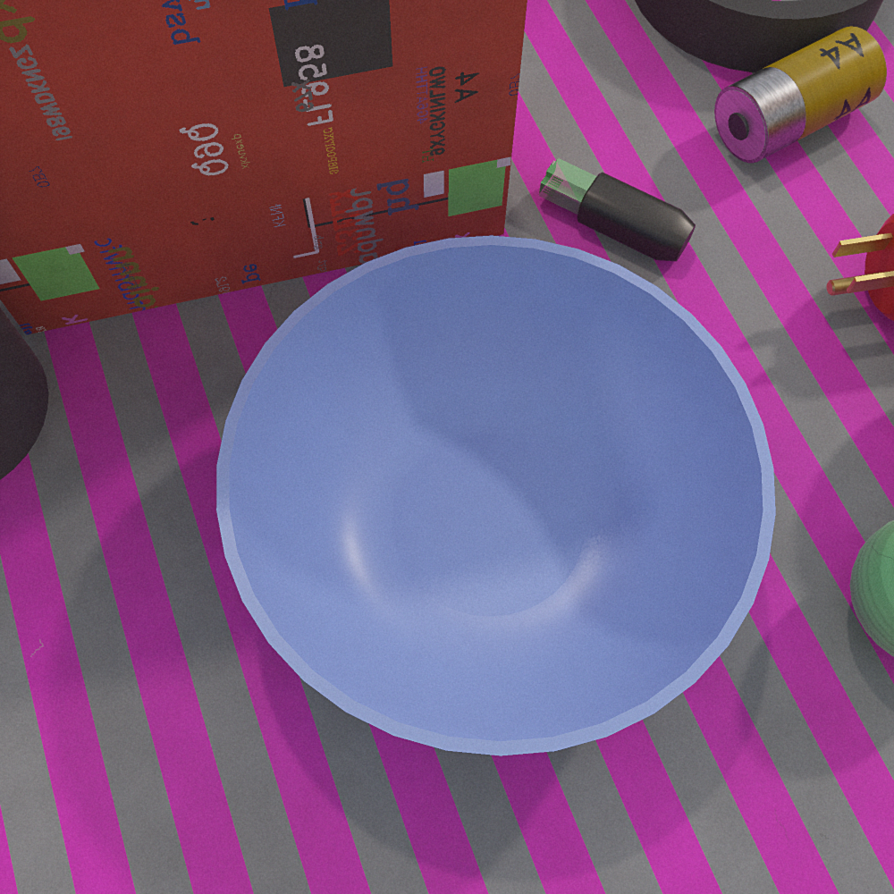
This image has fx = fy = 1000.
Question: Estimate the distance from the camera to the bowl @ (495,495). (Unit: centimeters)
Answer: approx. 28.3 cm

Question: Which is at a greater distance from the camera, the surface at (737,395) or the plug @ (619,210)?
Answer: the plug @ (619,210)

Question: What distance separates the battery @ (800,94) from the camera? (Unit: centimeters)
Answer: approx. 31.7 cm

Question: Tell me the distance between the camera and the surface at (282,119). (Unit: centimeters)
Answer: approx. 25.2 cm

